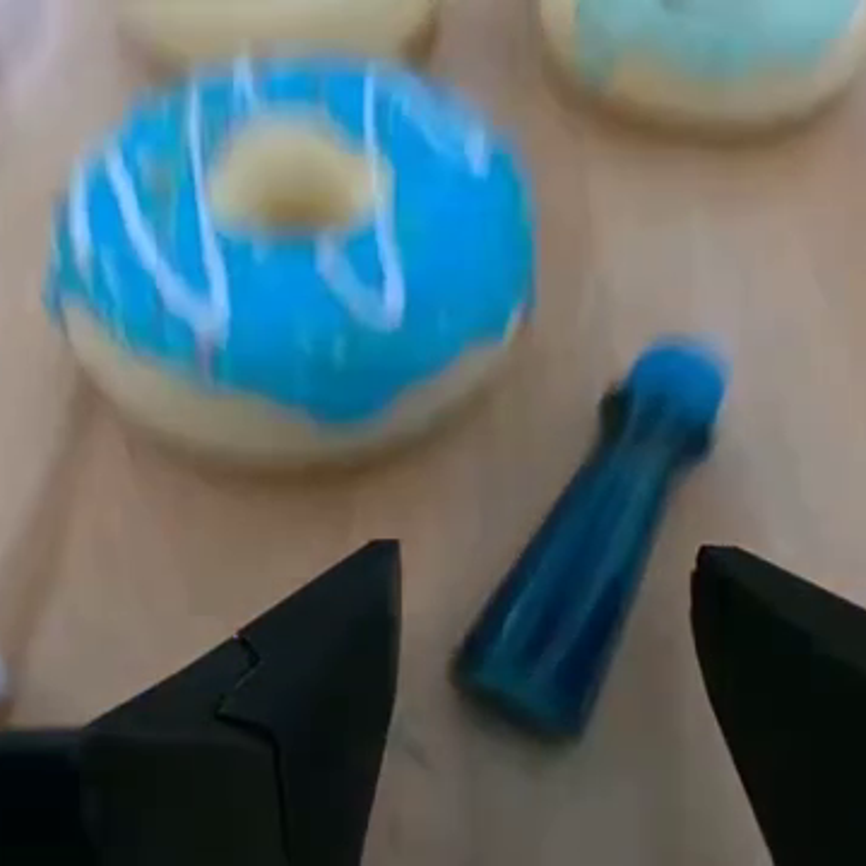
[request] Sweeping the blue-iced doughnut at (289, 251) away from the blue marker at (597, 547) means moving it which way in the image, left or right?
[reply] left
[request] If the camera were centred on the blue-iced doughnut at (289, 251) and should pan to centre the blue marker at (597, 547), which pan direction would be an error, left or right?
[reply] left
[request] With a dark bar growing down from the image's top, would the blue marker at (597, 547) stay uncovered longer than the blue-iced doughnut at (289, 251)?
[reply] yes
